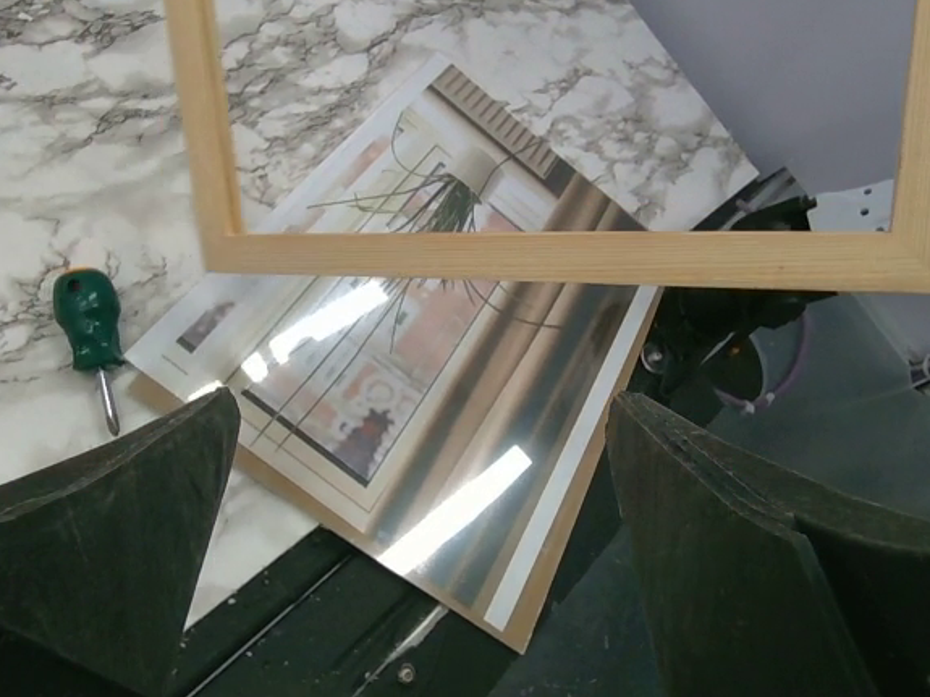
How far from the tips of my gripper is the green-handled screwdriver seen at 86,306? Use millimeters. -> 288
